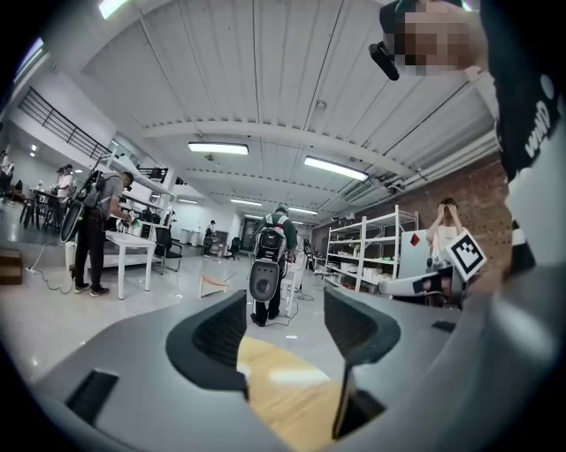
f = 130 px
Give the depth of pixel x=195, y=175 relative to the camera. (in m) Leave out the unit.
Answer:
3.62
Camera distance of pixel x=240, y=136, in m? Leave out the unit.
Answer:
2.18
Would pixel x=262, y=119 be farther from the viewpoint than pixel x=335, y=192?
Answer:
No.
